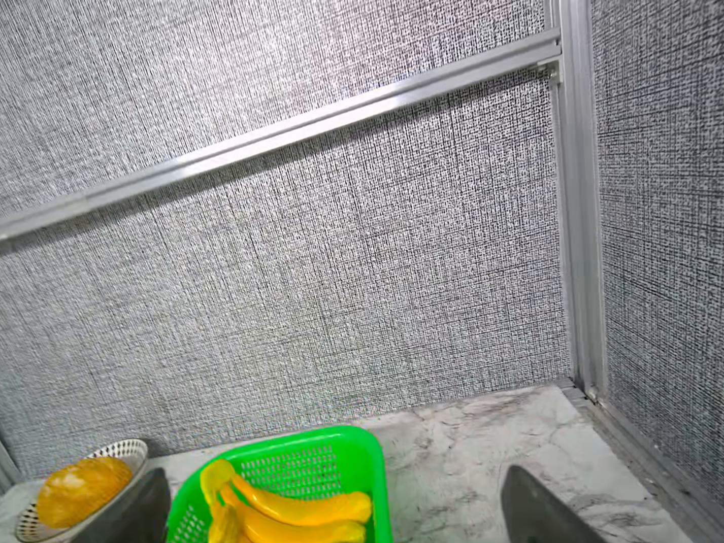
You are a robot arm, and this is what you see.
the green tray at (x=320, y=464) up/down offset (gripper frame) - down by 304 mm
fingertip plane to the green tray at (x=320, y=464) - 253 mm
